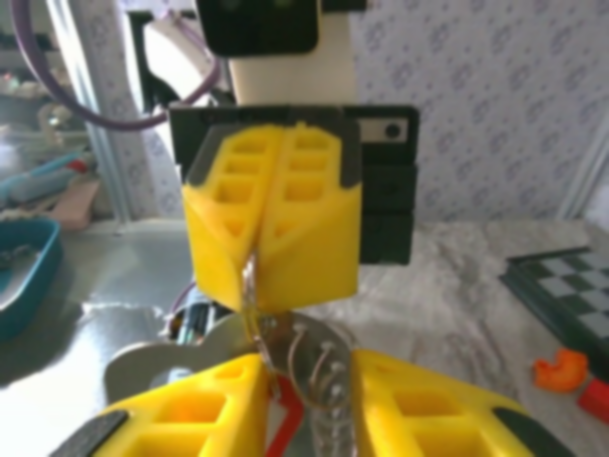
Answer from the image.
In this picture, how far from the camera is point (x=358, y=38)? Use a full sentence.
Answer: In this image, the depth of point (x=358, y=38) is roughly 64.1 cm.
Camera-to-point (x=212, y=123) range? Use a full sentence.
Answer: In camera coordinates, point (x=212, y=123) has a depth of 14.9 cm.
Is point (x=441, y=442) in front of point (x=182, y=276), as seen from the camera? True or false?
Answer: True
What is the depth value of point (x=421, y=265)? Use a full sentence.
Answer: Along the camera's viewing axis, point (x=421, y=265) is 68.6 cm out.
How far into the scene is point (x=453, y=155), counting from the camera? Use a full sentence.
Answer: Relative to the camera, point (x=453, y=155) sits at a depth of 78.4 cm.
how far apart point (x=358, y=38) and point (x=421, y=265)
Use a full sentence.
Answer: Between point (x=358, y=38) and point (x=421, y=265), the distance is 41.8 cm.
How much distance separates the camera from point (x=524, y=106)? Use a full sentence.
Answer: From the lens, point (x=524, y=106) is about 73.9 cm away.
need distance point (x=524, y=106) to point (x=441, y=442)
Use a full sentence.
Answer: In the real scene, point (x=524, y=106) and point (x=441, y=442) are separated by 84.5 cm, point to point.
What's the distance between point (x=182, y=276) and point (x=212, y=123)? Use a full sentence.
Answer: A straight line from point (x=182, y=276) to point (x=212, y=123) would be 53.8 cm long.
